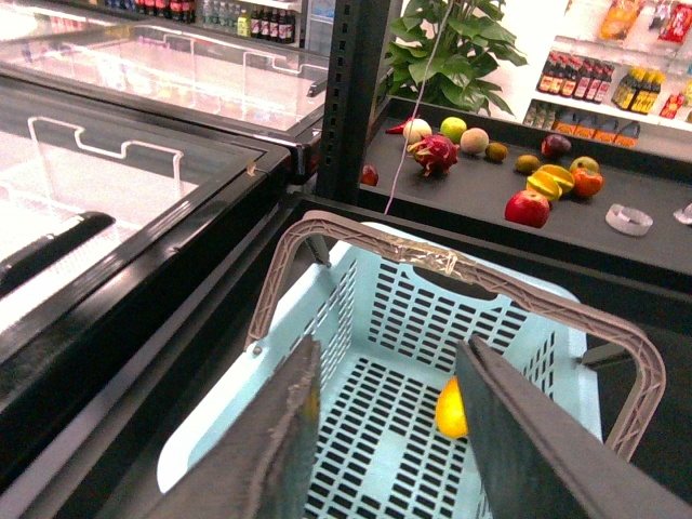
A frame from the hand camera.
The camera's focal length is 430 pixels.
Of the spot at pixel (470, 262) and the spot at pixel (293, 359), the one sitting further away is the spot at pixel (470, 262).
Between the spot at pixel (585, 173) and the spot at pixel (53, 323), the one lying at greater depth is the spot at pixel (585, 173).
The spot at pixel (252, 460) appears at a camera distance of 6 cm.
